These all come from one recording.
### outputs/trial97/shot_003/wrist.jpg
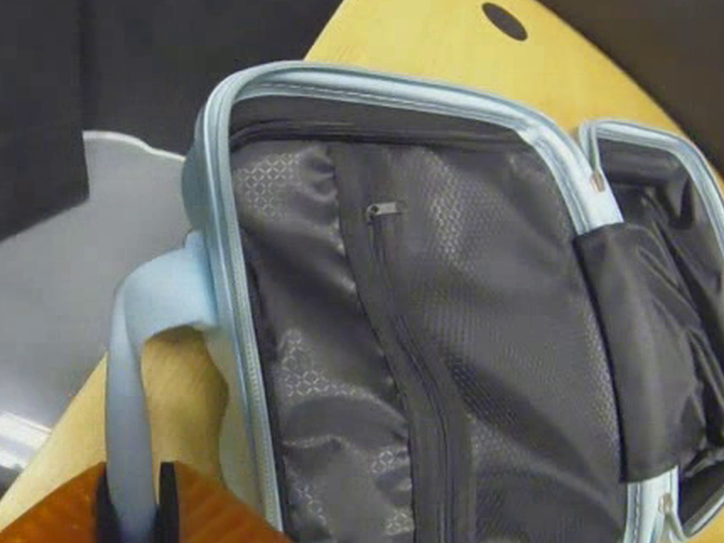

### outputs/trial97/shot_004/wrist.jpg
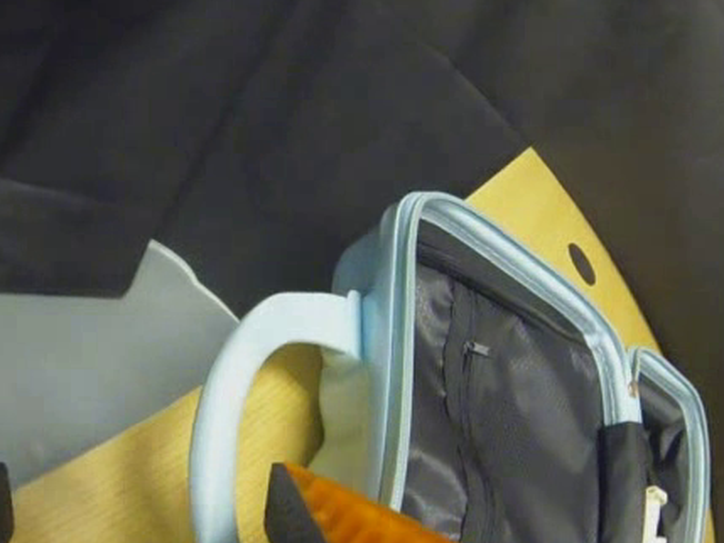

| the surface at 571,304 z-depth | 0.355 m |
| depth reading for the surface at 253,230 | 0.955 m |
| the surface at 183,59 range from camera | 0.607 m |
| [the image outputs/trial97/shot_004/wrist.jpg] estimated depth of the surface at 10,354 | 0.732 m |
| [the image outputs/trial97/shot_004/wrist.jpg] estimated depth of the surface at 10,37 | 0.398 m |
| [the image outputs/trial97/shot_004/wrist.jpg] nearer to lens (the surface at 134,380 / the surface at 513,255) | the surface at 513,255 |
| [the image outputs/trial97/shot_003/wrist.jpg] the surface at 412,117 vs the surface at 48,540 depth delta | 0.184 m |
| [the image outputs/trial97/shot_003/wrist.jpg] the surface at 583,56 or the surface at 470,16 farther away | the surface at 583,56 |
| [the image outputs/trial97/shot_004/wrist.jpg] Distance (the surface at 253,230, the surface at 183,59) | 0.413 m |
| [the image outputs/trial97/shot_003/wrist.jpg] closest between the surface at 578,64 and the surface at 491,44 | the surface at 491,44 |
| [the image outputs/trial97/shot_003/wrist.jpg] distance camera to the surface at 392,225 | 0.258 m |
